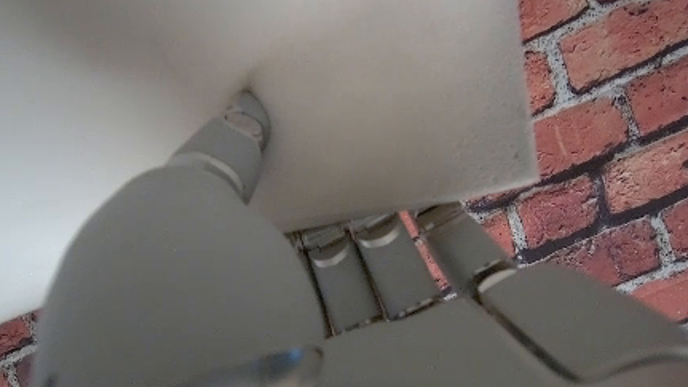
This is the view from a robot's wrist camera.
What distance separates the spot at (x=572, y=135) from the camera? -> Roughly 42.4 cm.
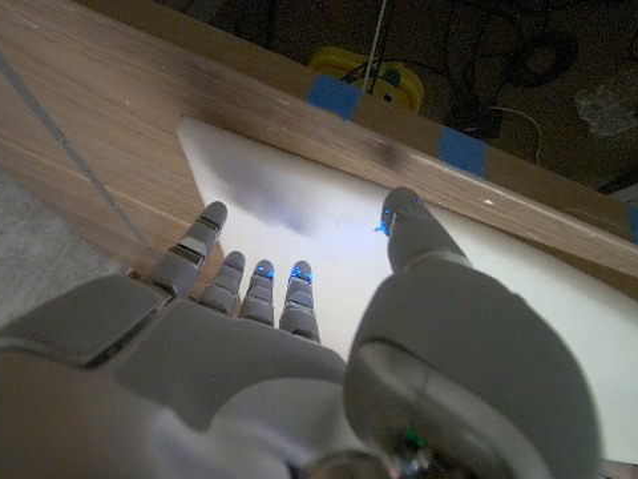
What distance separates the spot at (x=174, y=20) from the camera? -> Roughly 13.9 cm.
